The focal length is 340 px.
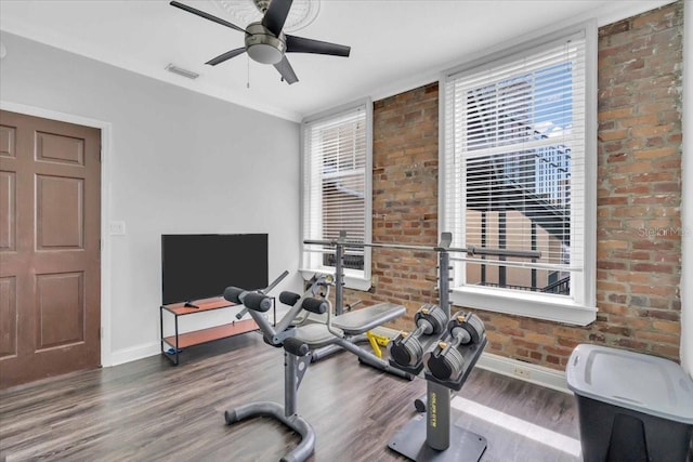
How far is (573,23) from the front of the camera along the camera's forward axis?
7.93ft

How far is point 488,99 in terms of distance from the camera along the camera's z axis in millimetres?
2926

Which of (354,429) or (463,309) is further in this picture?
(463,309)

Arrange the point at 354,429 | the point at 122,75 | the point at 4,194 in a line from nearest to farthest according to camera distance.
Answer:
1. the point at 354,429
2. the point at 4,194
3. the point at 122,75

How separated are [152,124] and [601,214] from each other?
150 inches

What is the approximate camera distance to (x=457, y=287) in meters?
3.13

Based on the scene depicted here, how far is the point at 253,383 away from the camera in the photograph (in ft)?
8.82

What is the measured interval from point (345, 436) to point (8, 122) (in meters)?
3.27

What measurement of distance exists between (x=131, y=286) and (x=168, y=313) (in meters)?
0.44

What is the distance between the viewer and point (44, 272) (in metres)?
2.71

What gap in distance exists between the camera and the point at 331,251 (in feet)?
14.0

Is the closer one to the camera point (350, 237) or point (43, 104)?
point (43, 104)

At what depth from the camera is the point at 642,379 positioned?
175cm

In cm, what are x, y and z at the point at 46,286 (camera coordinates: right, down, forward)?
(-239, 44, 271)

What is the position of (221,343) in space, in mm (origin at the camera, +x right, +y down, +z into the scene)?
(-1315, 1184, 3582)

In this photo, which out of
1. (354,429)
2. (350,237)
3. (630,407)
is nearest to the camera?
(630,407)

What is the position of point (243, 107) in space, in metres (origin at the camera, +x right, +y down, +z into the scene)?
(-1.19, -1.42, 3.91)

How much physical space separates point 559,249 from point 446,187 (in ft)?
3.40

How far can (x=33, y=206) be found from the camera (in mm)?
2643

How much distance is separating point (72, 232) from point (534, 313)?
12.4 feet

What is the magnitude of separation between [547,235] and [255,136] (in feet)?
10.5

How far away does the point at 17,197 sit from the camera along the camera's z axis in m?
2.58

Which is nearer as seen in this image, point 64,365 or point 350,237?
point 64,365
